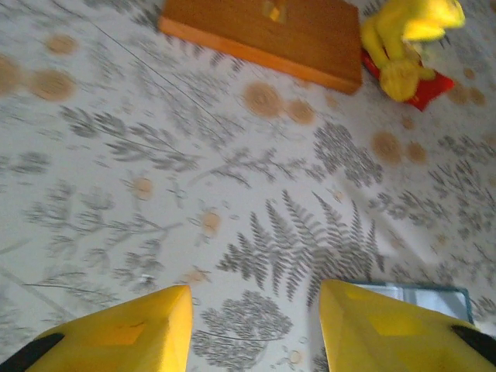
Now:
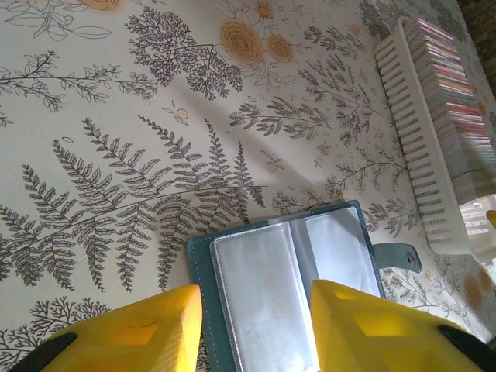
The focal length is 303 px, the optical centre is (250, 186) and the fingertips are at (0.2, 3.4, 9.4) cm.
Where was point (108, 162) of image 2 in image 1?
[292, 218]
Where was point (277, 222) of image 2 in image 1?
[392, 285]
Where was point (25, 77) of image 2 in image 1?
[259, 162]
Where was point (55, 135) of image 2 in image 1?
[268, 197]
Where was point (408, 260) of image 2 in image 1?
out of view
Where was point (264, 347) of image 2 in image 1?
out of view
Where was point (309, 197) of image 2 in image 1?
[421, 274]
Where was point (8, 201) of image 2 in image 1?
[242, 230]
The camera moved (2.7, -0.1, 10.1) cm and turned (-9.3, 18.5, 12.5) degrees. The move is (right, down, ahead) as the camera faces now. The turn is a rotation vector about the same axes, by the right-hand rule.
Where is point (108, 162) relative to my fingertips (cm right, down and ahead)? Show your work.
Match in image 1: (292, 218)
Lens distortion: small
Without the rotation = (292, 218) rotated by (9.3, -18.5, -12.5) degrees = (194, 170)
Disparity in x = 194 - 108 = 86 px
Pixels from centre = 194 - 250 = -56 px
Depth = (focal length * move right - pixels from centre * move ahead) / disparity = (303 * 2.7 - (-56) * 10.1) / 86 = (818.1 - (-565.6)) / 86 = 1383.7 / 86 = 16.1 cm
Right of the camera = (x - centre x) * depth / focal length = (108 - 250) * 16.1 / 303 = -7.5 cm
Down from the camera = (y - centre y) * depth / focal length = (162 - 186) * 16.1 / 303 = -1.3 cm
From the fingertips = (right, down, depth) - fingertips = (-7.5, -1.3, 16.1) - (0.2, 3.4, 9.4) = (-7.7, -4.7, 6.7) cm
Between the fingers? no
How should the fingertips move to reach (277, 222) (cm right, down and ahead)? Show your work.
Match in image 1: (392, 285)
Lens distortion: small, but the point shifts too little to triangulate reliably
Depth by eye ≈ 20.0 cm
Right of the camera = (x - centre x) * depth / focal length = (277 - 250) * 20.0 / 303 = 1.8 cm
Down from the camera = (y - centre y) * depth / focal length = (222 - 186) * 20.0 / 303 = 2.4 cm
From the fingertips = (right, down, depth) - fingertips = (1.8, 2.4, 20.0) - (0.2, 3.4, 9.4) = (1.6, -1.0, 10.6) cm
Between the fingers? no
